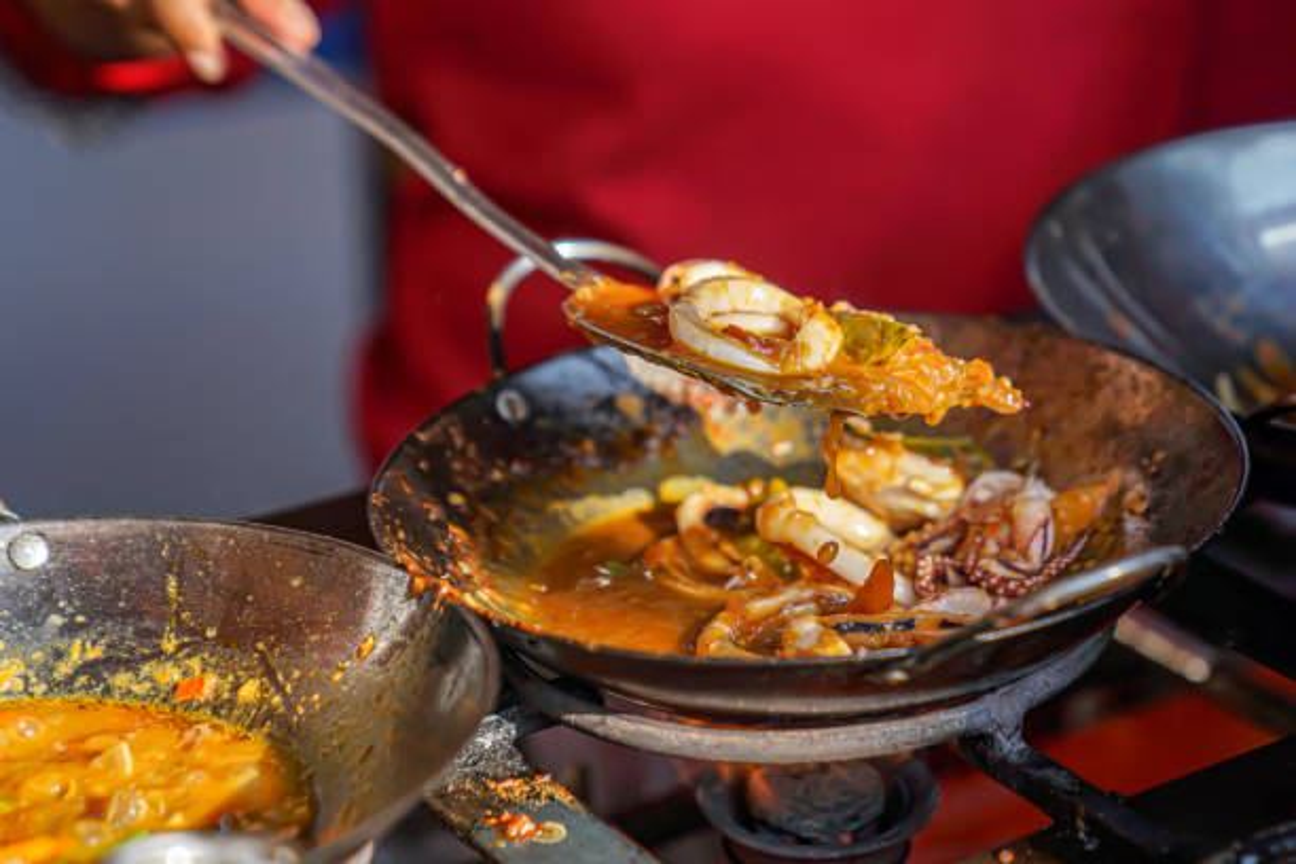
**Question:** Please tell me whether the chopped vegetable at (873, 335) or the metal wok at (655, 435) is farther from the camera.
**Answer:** The metal wok.

